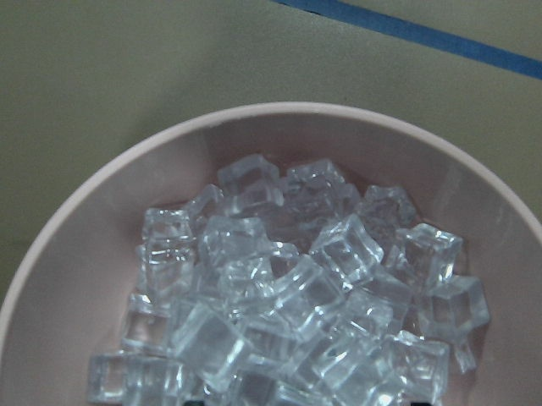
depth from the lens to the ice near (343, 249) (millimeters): 167
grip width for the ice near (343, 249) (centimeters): 2
